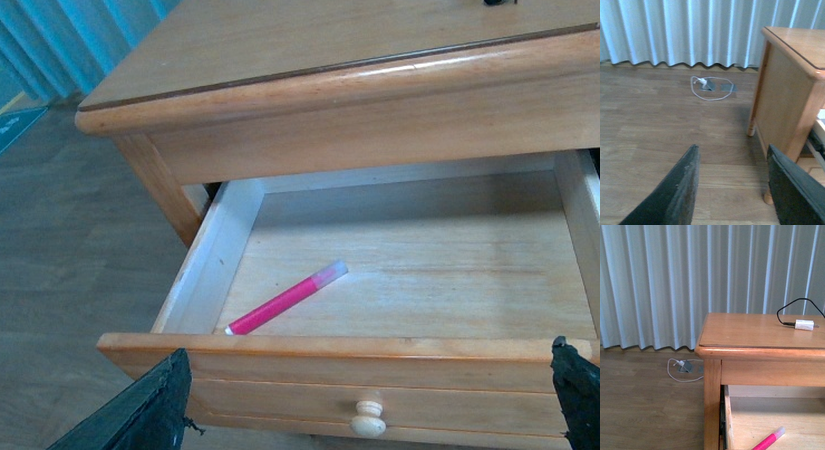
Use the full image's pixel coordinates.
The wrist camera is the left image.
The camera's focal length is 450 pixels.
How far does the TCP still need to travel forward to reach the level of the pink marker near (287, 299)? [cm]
Around 27 cm forward.
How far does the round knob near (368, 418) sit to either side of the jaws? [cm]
Approximately 2 cm to the right.
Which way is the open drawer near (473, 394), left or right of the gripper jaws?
Going by the photo, right.
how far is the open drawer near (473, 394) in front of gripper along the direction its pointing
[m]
Still 0.12 m.
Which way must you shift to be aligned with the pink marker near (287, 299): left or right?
I'd say left.
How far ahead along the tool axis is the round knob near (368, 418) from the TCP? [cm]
12 cm from the fingertips.
